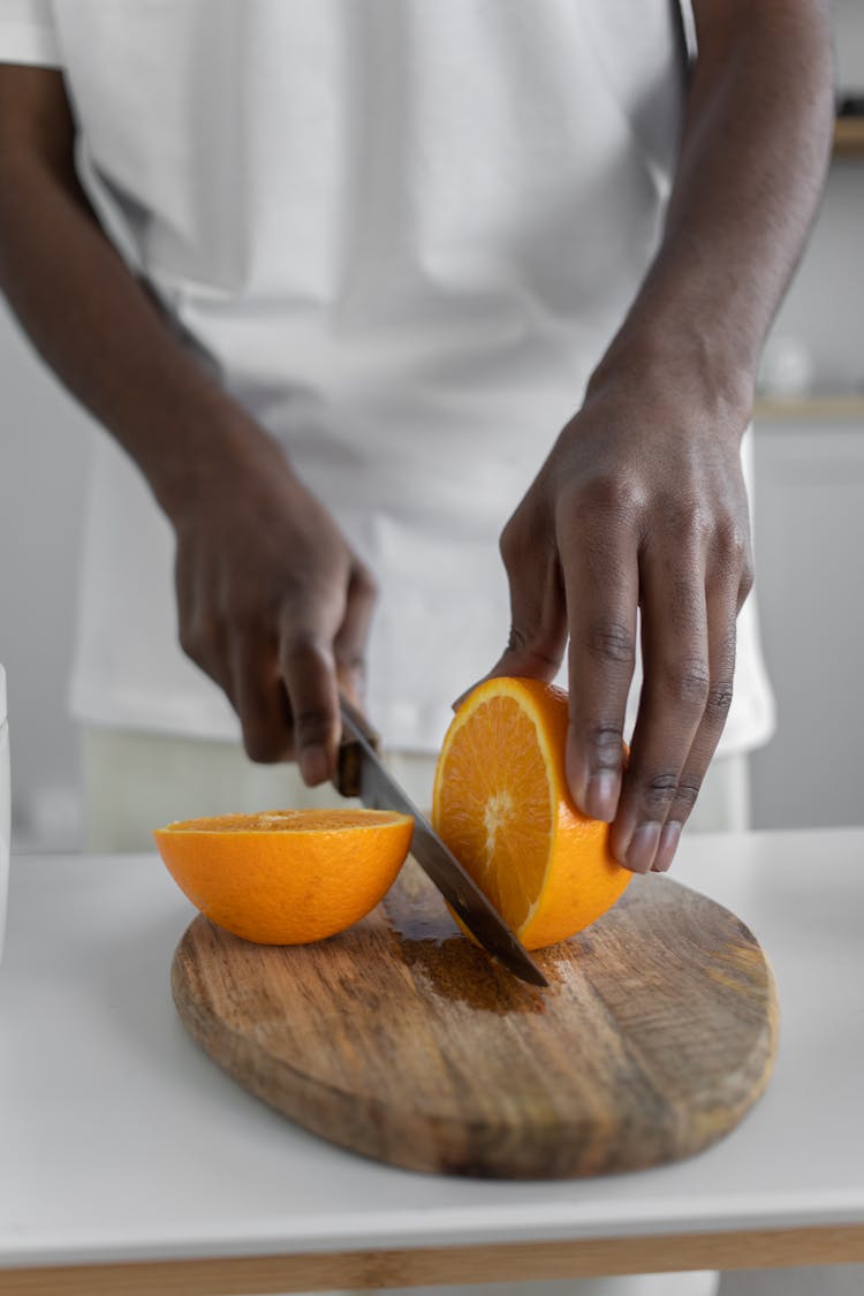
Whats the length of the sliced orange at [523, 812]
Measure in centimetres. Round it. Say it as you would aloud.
Eight centimetres.
